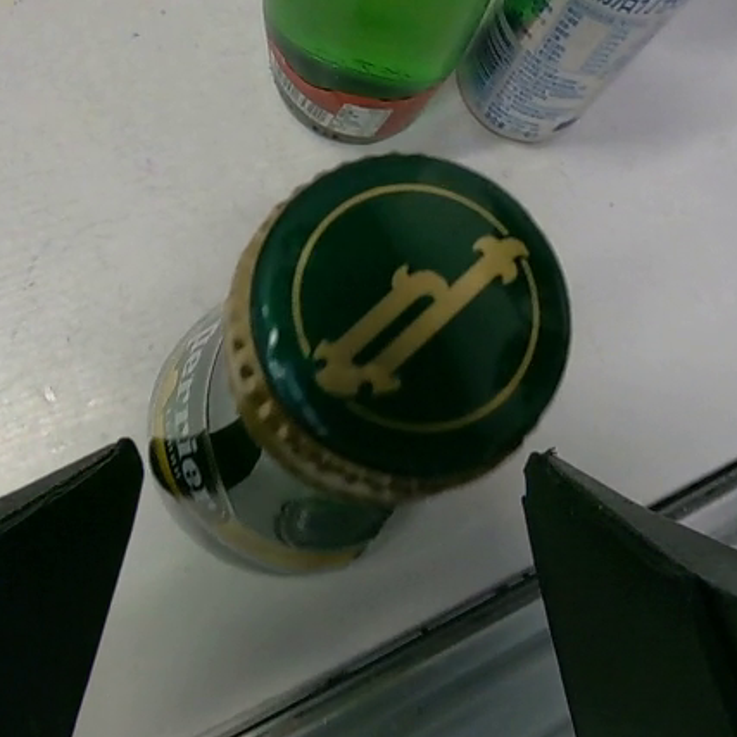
The gripper needs to line up with the bottle located at column 365, row 38; what side-to-side move does that take?
Answer: Right: 7 mm.
If the end effector travels 200 mm straight along where it's pointed, does it stop short of the bottle located at column 365, row 38?
1. No
2. Yes
Answer: 1.
